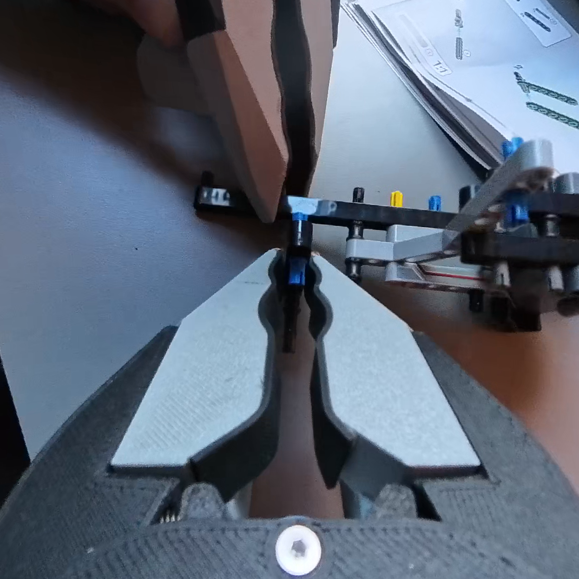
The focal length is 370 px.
Guess how far the blue pin at 295,274 is from the lens.
(A) 27.2 cm
(B) 13.2 cm
B
Which one is closer to the lens, the surface at 306,394 or the surface at 186,325, in this image?
(A) the surface at 306,394
(B) the surface at 186,325
B
Measure how far the blue pin at 295,274 and the long black beam at 377,210 are from each other.
(A) 4.6 cm
(B) 2.9 cm
A
Tell me how far it is between the surface at 306,394 and the surface at 355,363.
(A) 3.0 cm
(B) 4.5 cm
(C) 6.7 cm
C
I'm wondering how far the surface at 163,136 is from the surface at 186,325.
(A) 6.1 cm
(B) 10.7 cm
B
Need depth of the surface at 355,363 from the camera.
(A) 8.5 cm
(B) 4.6 cm
A
